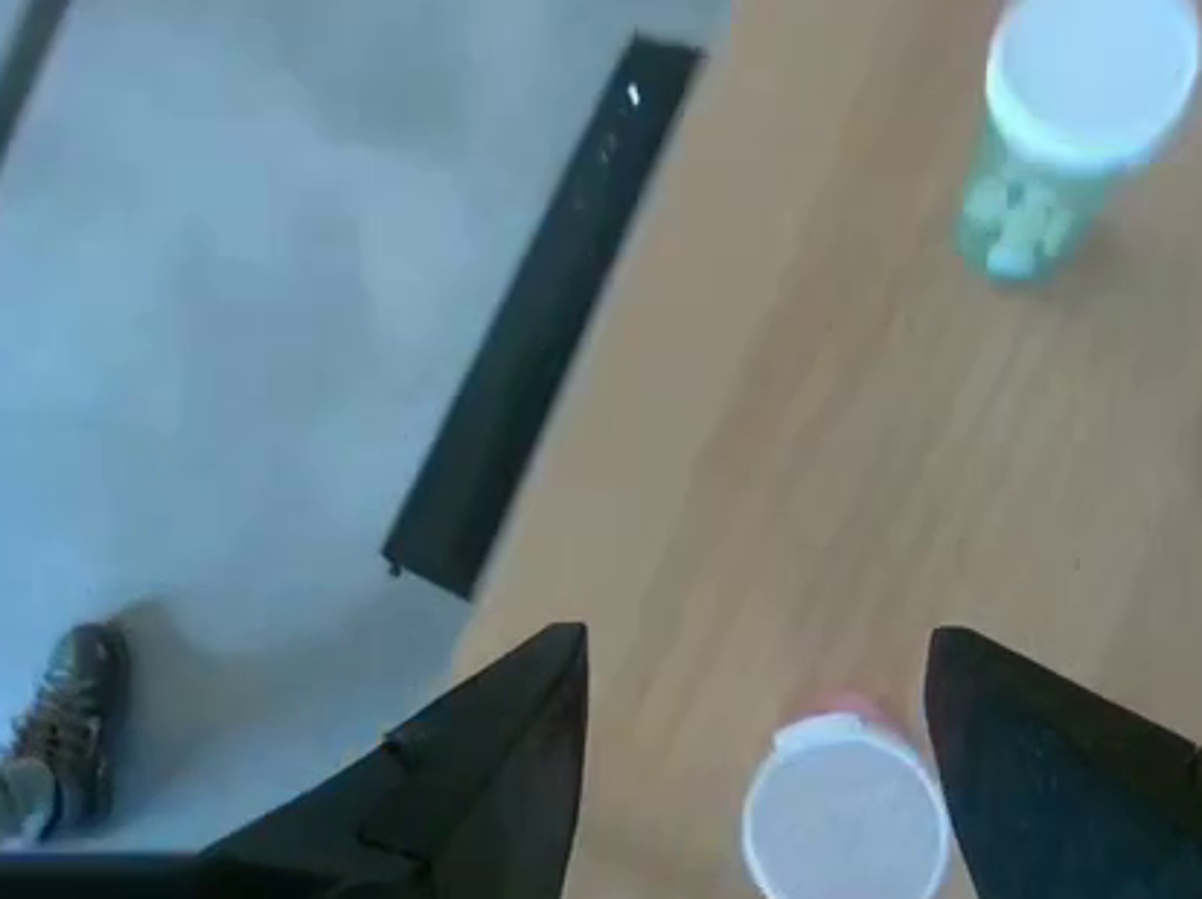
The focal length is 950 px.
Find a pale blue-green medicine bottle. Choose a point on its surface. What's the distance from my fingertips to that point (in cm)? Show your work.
Where the fingertips would meet: at (776, 673), depth ≈ 11.0 cm
Pale blue-green medicine bottle: at (1095, 50), depth ≈ 12.2 cm
Forward = object depth − fingertip depth = 12.2 − 11.0 = 1.2 cm
Right of the fingertips ≈ 4.3 cm
Down from the fingertips ≈ -7.9 cm
Straight-line distance = √(forward² + right² + down²) = √(1.2² + 4.3² + (-7.9)²) = 9.1 cm
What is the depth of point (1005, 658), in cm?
9.5
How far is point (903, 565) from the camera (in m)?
0.18
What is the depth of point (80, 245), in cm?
135.9
